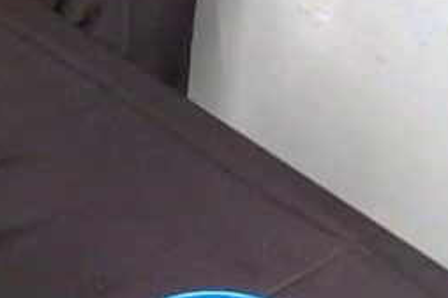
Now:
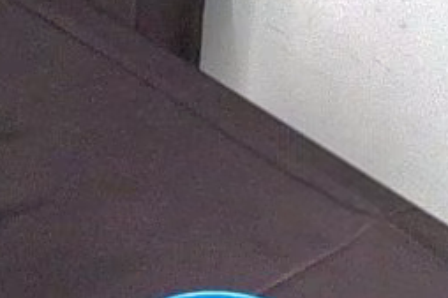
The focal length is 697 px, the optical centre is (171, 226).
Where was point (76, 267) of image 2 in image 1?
[77, 283]
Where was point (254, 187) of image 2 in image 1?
[239, 211]
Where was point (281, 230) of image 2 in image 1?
[263, 251]
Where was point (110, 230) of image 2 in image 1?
[107, 249]
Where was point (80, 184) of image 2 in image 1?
[79, 206]
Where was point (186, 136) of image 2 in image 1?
[176, 163]
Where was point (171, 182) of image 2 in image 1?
[163, 206]
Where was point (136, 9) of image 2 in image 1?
[128, 37]
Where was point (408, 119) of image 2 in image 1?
[383, 145]
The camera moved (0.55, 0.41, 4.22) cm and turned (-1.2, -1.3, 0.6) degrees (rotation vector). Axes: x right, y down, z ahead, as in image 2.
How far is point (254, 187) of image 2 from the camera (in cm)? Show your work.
Same point in image 1: (239, 211)
Lens distortion: small
Without the rotation = (239, 211) rotated by (1.2, 1.3, -0.6) degrees = (255, 196)
Parallax in y = 196 - 187 = 9 px, too small to triangulate
Depth ~ 48.0 cm
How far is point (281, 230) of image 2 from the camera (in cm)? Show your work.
Same point in image 1: (263, 251)
Lens distortion: small
Without the rotation = (263, 251) rotated by (1.2, 1.3, -0.6) degrees = (279, 235)
Parallax in y = 235 - 230 = 5 px, too small to triangulate
Depth ~ 44.7 cm
